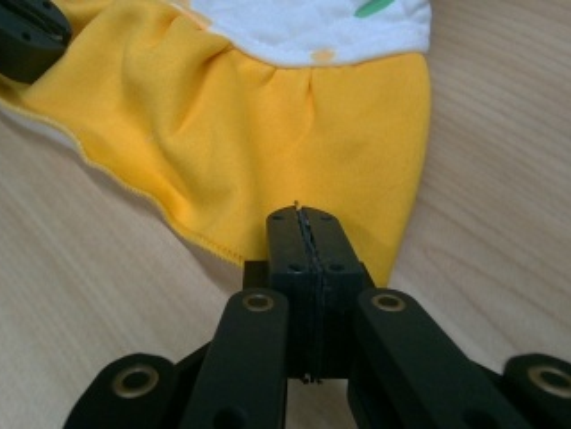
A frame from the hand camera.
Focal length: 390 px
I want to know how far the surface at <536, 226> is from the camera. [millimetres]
114 millimetres

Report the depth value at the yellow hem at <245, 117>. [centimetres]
10.3 centimetres

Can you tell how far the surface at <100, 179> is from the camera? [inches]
4.8 inches

